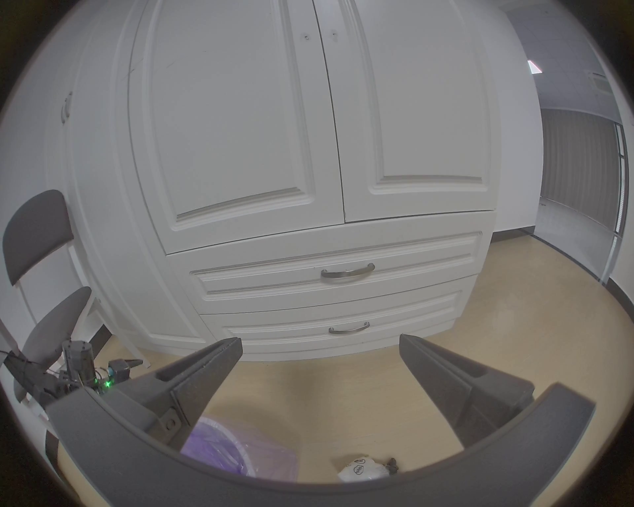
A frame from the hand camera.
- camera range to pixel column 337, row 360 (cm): 51
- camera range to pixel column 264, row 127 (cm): 23
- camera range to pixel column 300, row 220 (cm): 30
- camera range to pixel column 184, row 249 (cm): 31
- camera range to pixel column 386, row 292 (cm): 38
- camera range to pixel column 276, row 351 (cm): 48
